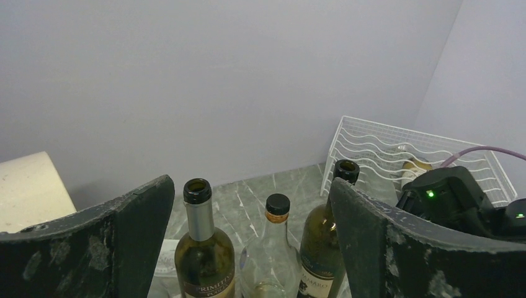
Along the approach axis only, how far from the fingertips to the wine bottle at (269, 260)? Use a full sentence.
The forward offset of the wine bottle at (269, 260) from the gripper's fingertips along the tool axis is 2.9 cm.

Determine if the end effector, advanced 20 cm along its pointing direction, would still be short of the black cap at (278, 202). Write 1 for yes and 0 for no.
0

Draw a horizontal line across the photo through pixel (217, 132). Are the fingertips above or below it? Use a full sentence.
The fingertips appear below pixel (217, 132) in the photo.

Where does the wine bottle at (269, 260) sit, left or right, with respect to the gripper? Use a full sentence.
The side of the gripper that the wine bottle at (269, 260) is on is the right.

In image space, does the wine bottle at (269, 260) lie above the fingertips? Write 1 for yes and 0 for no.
0.

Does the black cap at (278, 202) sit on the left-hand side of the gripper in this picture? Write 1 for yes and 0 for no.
0

